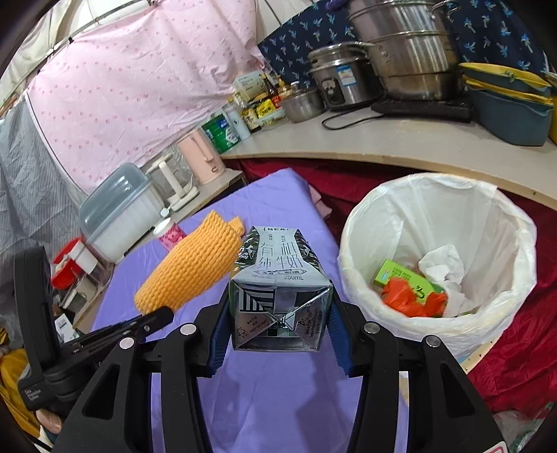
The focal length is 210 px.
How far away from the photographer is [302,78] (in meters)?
1.003

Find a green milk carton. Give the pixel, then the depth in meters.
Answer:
(279, 279), 0.094 meters

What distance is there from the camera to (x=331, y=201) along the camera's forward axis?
62.5 centimetres

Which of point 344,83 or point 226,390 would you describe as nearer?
point 226,390

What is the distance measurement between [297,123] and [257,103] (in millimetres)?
384

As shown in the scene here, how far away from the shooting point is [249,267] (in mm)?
103

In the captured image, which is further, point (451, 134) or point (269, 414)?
point (451, 134)

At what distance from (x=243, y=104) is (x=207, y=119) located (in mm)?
211

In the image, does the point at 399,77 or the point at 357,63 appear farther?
the point at 357,63

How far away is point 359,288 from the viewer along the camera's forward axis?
0.632 ft

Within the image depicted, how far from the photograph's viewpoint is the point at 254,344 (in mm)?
98

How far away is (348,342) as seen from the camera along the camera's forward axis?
0.070 meters

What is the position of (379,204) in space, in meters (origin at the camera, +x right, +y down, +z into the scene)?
(0.147, -0.044, 0.292)

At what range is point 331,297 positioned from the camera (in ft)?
0.314

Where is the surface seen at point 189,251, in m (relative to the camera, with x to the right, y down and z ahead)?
(-0.090, 0.017, 0.202)

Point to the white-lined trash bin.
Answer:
(494,223)

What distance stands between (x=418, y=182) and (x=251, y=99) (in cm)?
111.0

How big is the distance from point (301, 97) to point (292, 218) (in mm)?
612

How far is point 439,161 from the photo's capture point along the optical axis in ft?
0.832
